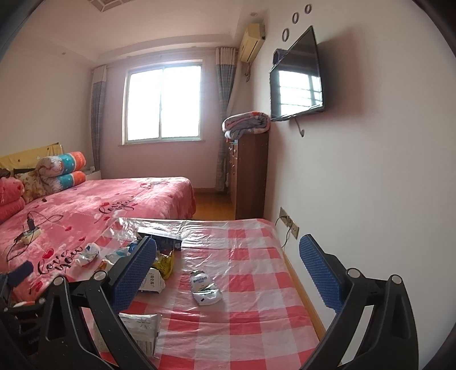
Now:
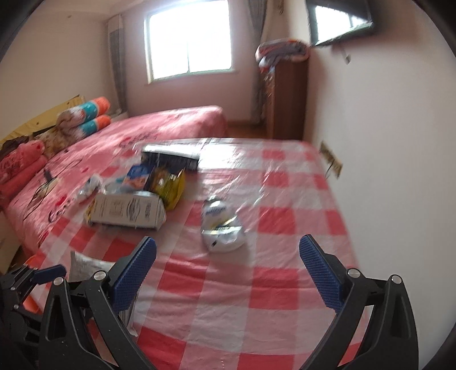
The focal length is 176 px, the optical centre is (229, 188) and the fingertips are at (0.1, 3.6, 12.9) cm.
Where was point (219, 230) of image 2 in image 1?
[204, 291]
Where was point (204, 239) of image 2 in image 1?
[195, 297]
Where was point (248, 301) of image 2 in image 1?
[229, 331]
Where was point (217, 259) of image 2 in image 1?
[205, 309]
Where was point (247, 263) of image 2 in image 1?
[225, 310]
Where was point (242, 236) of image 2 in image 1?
[219, 294]
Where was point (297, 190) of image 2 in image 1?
[255, 261]
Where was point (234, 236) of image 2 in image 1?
[214, 294]
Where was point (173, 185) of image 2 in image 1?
[167, 262]
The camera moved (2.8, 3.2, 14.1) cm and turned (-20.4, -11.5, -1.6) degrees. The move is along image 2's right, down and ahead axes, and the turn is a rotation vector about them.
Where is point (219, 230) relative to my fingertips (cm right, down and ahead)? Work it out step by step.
Match in image 1: (204, 291)
Lens distortion: too large to triangulate
Depth by eye ≈ 23.6 cm
Right of the camera = (x − centre x) × depth / focal length = (219 − 229) × 23.6 / 176 = -1.3 cm
Down from the camera = (y − centre y) × depth / focal length = (230 − 188) × 23.6 / 176 = 5.6 cm
Offset = (right, down, depth) − fingertips = (-1.3, 5.6, 23.6) − (0.1, 3.6, 12.9) = (-1.4, 2.0, 10.7) cm
Is that point where the fingertips would close? no
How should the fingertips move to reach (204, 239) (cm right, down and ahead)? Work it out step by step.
Match in image 1: (195, 297)
Lens distortion: too large to triangulate
Depth by eye ≈ 23.3 cm
Right of the camera ≈ -3.4 cm
Down from the camera ≈ 7.0 cm
Offset = (right, down, depth) − fingertips = (-3.4, 7.0, 23.3) − (0.1, 3.6, 12.9) = (-3.5, 3.4, 10.4) cm
Is that point where the fingertips would close? no
